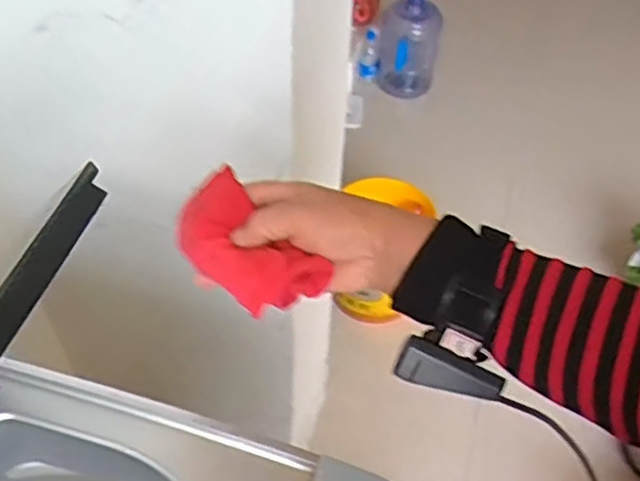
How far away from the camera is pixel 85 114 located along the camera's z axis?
80.0 cm

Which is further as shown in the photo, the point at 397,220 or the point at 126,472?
the point at 126,472

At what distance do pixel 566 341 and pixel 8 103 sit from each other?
2.244 ft

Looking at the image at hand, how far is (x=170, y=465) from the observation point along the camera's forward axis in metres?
0.565

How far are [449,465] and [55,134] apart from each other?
1.084 m

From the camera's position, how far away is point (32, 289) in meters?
0.326

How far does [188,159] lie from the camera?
0.813 m

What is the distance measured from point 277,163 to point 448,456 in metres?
0.960

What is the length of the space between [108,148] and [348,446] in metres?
0.977

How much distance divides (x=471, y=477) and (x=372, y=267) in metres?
1.143

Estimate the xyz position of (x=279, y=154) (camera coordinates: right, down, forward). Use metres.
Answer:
(-0.045, -0.096, 0.762)

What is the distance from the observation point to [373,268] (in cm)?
46.4

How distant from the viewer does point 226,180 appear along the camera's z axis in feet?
1.588

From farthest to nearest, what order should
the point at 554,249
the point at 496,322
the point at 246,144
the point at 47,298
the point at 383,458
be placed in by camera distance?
the point at 554,249, the point at 383,458, the point at 47,298, the point at 246,144, the point at 496,322

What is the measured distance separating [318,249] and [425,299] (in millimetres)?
80

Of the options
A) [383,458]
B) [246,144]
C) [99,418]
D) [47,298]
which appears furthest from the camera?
[383,458]

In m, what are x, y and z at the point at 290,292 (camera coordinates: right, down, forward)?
(-0.020, 0.035, 0.465)

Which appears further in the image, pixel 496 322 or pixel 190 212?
pixel 190 212

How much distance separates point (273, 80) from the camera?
0.685m

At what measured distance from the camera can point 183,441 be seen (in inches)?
22.67

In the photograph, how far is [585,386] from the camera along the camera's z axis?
0.427 m

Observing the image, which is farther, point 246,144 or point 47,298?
point 47,298

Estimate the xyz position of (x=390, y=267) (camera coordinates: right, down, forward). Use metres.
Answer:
(0.047, 0.018, 0.460)
